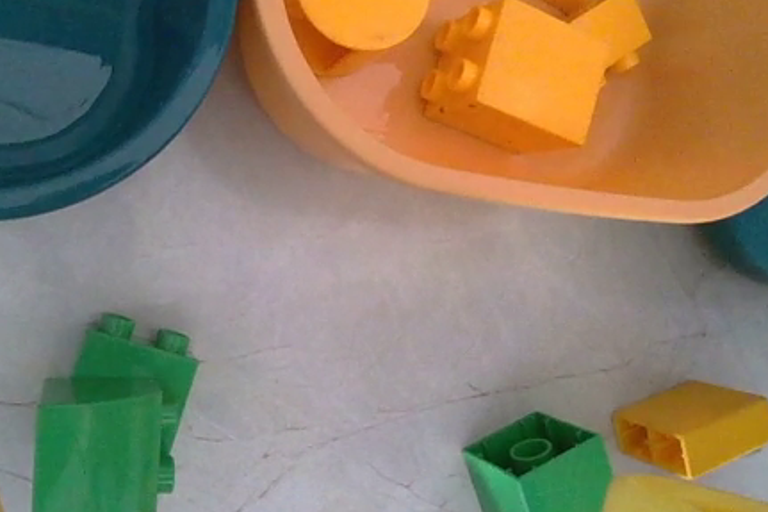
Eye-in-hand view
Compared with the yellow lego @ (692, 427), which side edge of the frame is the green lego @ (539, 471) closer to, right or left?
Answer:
left
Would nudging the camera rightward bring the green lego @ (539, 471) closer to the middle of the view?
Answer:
yes
